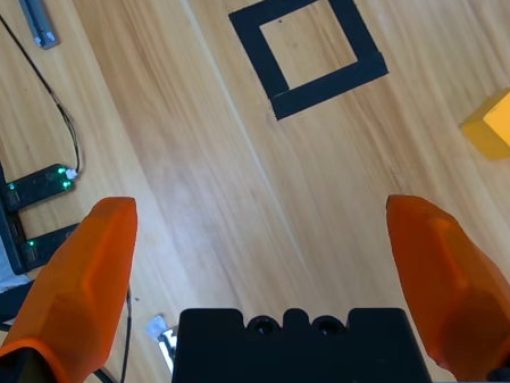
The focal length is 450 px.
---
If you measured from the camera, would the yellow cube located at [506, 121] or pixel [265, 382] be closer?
Pixel [265, 382].

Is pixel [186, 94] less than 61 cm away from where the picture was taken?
Yes.

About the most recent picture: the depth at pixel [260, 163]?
37.0 cm.

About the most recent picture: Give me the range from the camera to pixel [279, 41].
37.7 cm.

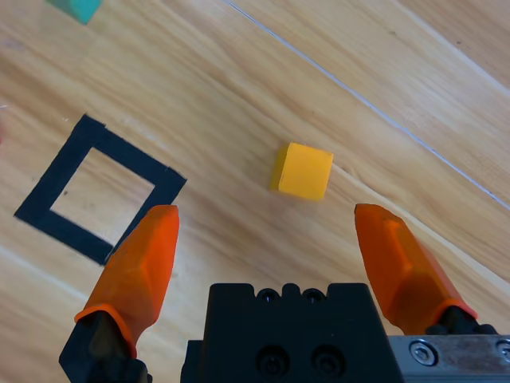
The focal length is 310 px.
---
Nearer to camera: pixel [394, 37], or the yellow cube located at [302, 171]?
The yellow cube located at [302, 171].

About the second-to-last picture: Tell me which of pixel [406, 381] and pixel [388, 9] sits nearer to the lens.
Pixel [406, 381].

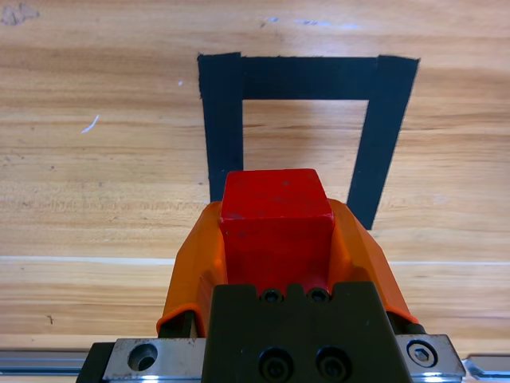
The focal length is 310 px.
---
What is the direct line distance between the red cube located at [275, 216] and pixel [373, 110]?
8.7 cm.

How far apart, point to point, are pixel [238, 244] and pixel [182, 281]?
2.8 cm.

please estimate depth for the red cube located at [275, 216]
10.9 cm.

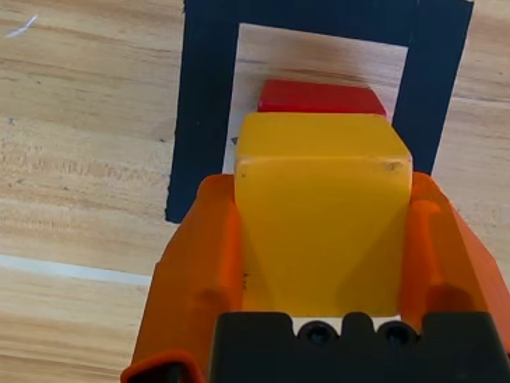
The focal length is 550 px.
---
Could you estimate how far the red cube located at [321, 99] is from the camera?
18.5 cm.

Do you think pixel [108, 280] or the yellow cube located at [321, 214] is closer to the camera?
The yellow cube located at [321, 214].

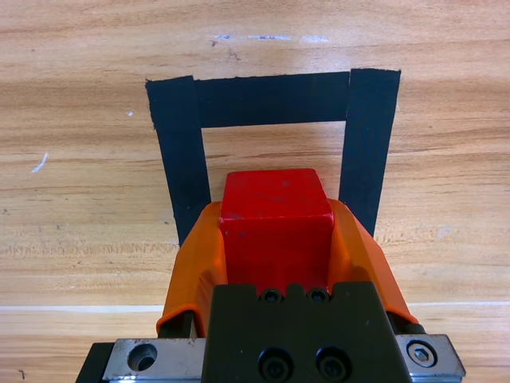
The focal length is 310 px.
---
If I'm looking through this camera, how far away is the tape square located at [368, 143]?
13.8 cm.

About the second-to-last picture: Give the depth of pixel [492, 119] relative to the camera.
20.3 cm.

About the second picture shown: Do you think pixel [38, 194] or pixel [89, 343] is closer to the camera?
Pixel [89, 343].

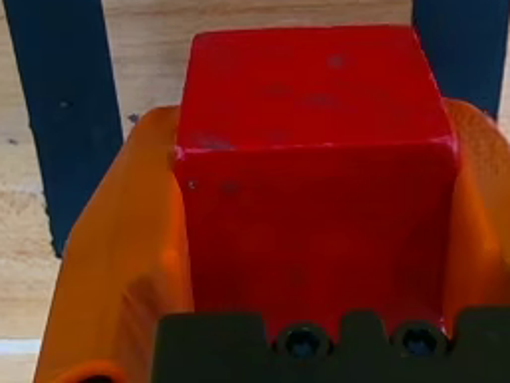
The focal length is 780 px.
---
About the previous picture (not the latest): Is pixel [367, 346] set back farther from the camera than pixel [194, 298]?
No.

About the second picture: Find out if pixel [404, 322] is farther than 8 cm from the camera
Yes.

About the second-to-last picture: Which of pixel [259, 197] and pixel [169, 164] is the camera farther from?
Pixel [169, 164].

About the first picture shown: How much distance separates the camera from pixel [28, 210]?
36.8 cm.

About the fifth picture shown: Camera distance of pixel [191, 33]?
11.9 cm.

